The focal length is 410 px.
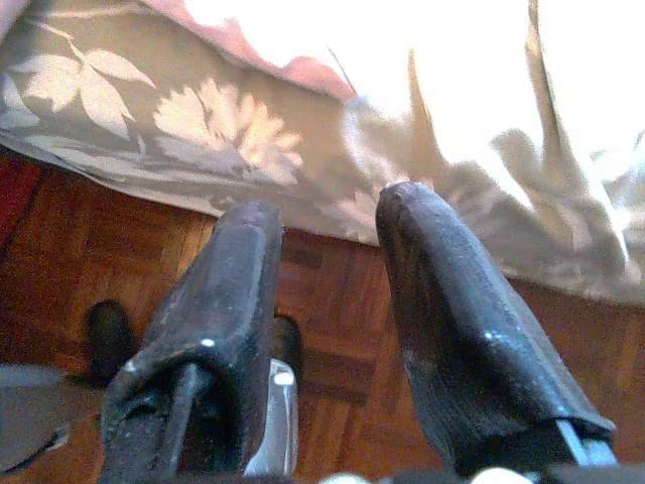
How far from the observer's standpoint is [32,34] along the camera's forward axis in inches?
10.01

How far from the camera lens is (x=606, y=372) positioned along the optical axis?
2.330ft

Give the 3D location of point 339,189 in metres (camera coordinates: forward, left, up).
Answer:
(0.311, -0.016, 0.036)

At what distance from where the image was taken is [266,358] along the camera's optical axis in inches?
2.66

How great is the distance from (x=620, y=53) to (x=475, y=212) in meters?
0.132

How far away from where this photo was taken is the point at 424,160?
27.4 centimetres

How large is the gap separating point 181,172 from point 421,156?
212 millimetres

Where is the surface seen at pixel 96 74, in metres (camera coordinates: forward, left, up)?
(0.266, 0.146, 0.107)

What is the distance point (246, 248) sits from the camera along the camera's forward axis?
6.9cm

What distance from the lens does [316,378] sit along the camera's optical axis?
26.96 inches

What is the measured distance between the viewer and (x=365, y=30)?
9.27 inches

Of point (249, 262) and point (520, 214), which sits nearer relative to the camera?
point (249, 262)

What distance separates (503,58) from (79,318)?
72.5 centimetres

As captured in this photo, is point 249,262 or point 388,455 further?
point 388,455

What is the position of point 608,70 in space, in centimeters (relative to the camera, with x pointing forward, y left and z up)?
(24.4, -17.7, 10.1)

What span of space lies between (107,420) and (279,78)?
0.225 m

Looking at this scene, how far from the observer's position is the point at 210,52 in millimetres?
246

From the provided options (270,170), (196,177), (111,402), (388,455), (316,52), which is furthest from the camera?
(388,455)

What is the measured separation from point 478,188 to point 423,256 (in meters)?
0.243

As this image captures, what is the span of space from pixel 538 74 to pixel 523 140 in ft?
0.132

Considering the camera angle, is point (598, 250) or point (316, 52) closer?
point (316, 52)

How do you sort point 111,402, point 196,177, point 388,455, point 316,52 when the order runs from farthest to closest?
point 388,455
point 196,177
point 316,52
point 111,402

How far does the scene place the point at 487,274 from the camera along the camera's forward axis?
63 millimetres
